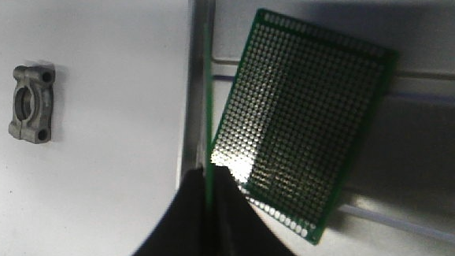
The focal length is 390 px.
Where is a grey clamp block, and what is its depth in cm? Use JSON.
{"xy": [32, 104], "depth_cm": 27.2}
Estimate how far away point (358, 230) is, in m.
0.14
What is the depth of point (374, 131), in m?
0.14
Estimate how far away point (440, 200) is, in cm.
12.6
